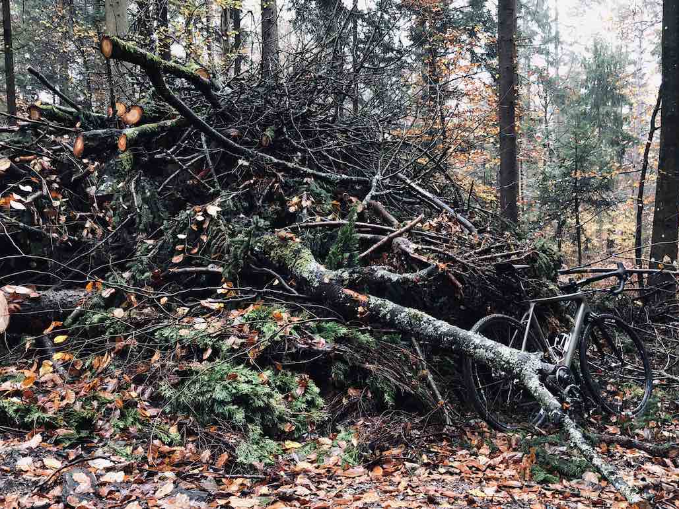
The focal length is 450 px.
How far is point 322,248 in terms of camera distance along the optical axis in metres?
4.65

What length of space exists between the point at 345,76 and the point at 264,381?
4.86 metres

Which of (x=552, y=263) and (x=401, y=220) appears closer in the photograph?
(x=552, y=263)

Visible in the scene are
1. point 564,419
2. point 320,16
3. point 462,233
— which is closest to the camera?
point 564,419

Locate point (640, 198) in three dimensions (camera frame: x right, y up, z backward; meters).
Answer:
(5.90, 1.10, -8.78)

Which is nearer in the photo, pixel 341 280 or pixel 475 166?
pixel 341 280

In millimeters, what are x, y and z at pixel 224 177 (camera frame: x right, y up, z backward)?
(-1434, 962, -5620)

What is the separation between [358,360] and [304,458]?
36.6 inches

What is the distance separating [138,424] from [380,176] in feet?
12.6

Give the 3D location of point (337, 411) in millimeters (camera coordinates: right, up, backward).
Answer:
(-17, -1223, -3506)

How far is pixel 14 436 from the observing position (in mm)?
2914

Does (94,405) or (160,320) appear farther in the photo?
(160,320)

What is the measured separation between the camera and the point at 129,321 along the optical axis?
4.00 metres

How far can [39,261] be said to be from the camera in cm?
496

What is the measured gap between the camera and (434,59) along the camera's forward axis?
1325cm

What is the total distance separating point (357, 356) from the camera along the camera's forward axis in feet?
11.9

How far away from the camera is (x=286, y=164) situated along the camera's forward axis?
5.40 meters

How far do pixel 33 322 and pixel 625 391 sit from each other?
577 centimetres

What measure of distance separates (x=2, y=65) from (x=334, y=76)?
17.9 metres

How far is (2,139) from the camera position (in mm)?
5665

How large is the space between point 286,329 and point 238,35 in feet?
29.9

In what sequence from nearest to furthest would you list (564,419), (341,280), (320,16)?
(564,419)
(341,280)
(320,16)

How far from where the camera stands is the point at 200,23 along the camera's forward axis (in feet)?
38.6
